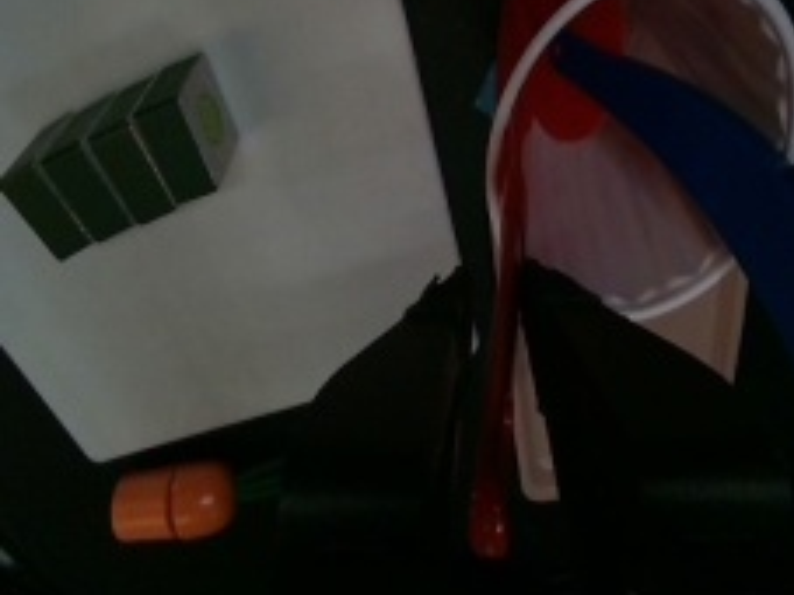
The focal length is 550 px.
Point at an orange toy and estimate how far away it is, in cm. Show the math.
Position in the image: (169, 502)
Endpoints: (113, 502), (232, 502)
Size in the image = 232 - 113 = 119 px
Actual size ≈ 8.0 cm
Distance = focal length * actual size / size in the image = 550 * 8.0 / 119 = 37.0 cm
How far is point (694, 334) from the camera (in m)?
0.350
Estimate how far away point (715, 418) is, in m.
0.075
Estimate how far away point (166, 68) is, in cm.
25.2
